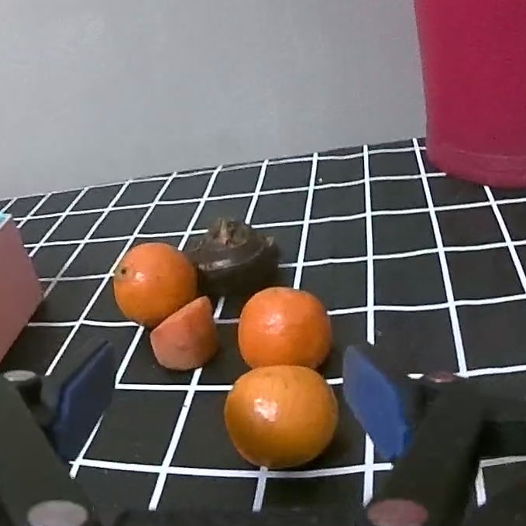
the small brown-orange fruit near [279, 410] width across = 3.8 cm
the small brown-orange fruit near [279, 410] vs the white grid near [373, 298] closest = the small brown-orange fruit
3D dist the small brown-orange fruit near [279, 410] to the white grid near [373, 298] = 10.6 cm
